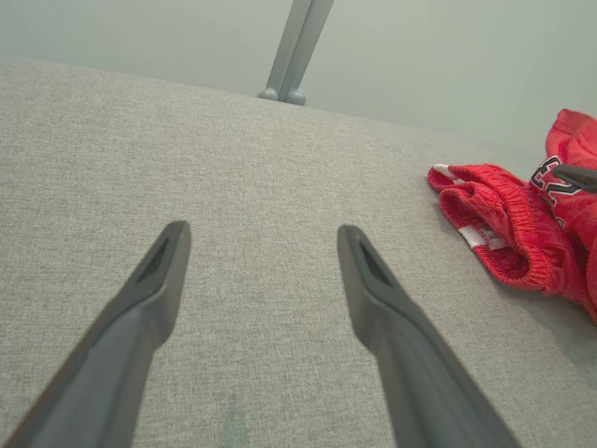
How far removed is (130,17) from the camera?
1.670 feet

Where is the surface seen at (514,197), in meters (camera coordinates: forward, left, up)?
(0.294, -0.161, 0.020)

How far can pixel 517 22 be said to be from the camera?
712 millimetres

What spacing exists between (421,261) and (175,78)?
1.702ft

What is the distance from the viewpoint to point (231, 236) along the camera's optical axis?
221 mm

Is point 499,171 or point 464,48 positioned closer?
point 499,171

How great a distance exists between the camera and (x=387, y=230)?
282 millimetres

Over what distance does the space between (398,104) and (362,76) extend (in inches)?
4.59

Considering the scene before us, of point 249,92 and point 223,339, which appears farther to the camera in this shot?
point 249,92

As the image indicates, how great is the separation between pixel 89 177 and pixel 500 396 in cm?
27.3

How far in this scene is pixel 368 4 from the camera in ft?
2.025

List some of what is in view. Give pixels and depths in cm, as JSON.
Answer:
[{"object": "gathered elastic waistband", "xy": [517, 220], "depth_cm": 28.5}]

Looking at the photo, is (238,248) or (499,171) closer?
(238,248)

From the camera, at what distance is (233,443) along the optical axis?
0.497 ft

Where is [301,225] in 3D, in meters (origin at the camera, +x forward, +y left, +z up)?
(0.251, -0.002, -0.001)

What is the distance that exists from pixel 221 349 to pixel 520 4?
81.3cm

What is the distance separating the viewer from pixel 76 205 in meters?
0.193

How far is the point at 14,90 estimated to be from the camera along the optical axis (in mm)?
243
